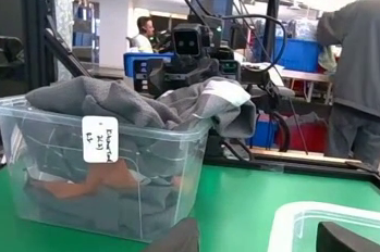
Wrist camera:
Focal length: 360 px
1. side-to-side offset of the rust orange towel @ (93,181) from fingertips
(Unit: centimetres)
16.3 cm to the left
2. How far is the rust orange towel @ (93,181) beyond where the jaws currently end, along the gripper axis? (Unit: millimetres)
292 mm
